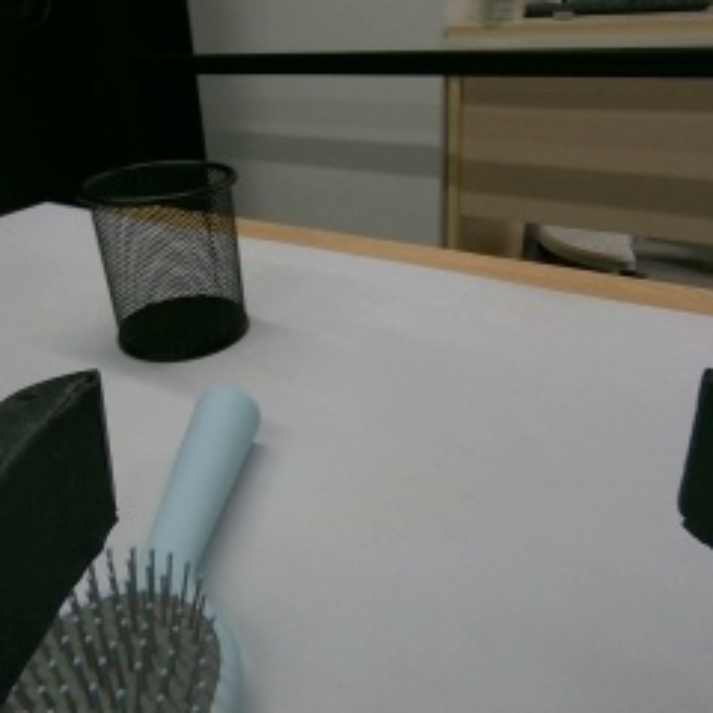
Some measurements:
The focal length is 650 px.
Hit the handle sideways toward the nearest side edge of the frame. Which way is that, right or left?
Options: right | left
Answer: left
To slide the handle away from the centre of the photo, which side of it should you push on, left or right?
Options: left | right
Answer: right
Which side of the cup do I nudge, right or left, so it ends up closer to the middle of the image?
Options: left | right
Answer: left
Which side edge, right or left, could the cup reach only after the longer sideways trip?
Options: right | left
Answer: right
